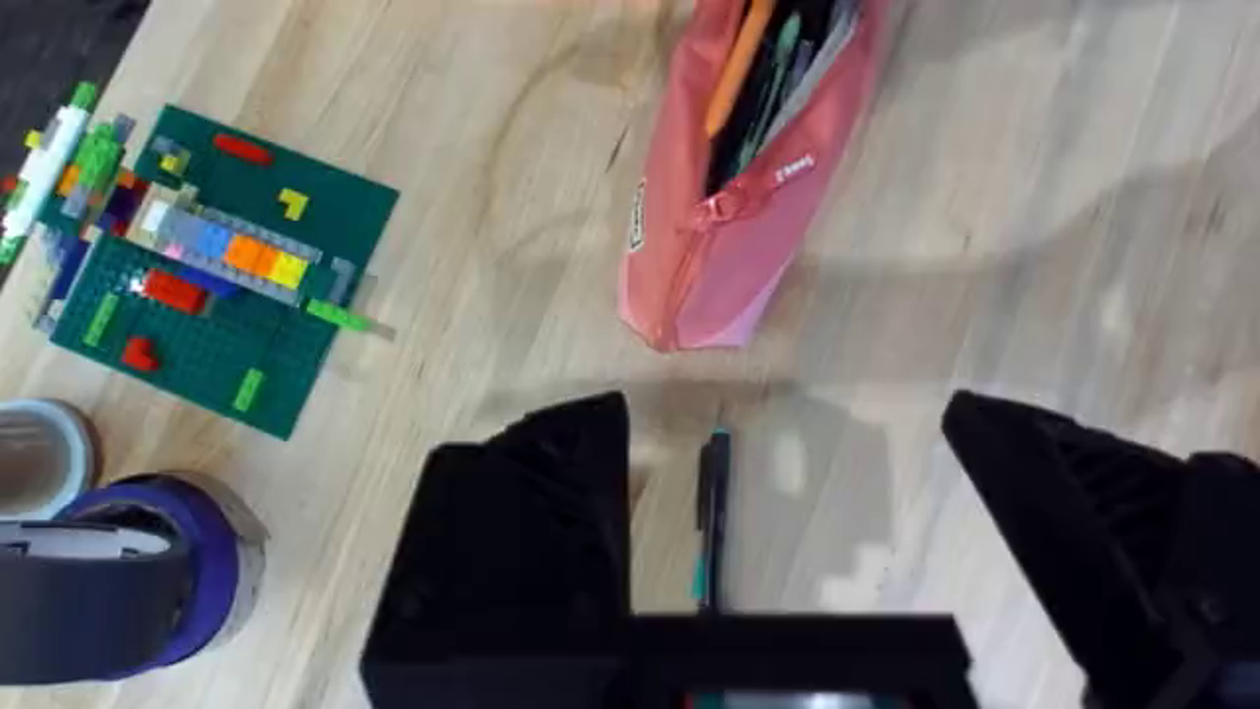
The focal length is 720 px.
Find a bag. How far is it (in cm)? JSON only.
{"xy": [739, 217], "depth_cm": 32.4}
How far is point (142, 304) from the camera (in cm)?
42.6
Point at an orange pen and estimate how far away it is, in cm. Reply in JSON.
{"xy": [735, 64], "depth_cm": 33.1}
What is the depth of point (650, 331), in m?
0.380
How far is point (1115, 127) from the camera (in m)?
0.421
